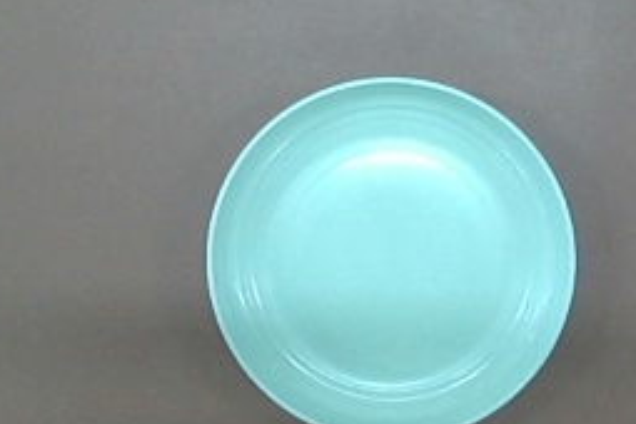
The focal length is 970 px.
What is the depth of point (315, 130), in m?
0.524
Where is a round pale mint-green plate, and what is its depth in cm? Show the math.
Pixel: (390, 260)
Edges: (262, 131), (519, 389)
Apparent size = sqrt((519 - 262)^2 + (389 - 131)^2) = 364 px
True size: about 19.7 cm
Distance from the camera = focal length * true size / apparent size = 970 * 19.7 / 364 = 52.5 cm
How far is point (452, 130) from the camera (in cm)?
52.7
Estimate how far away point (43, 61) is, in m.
0.535
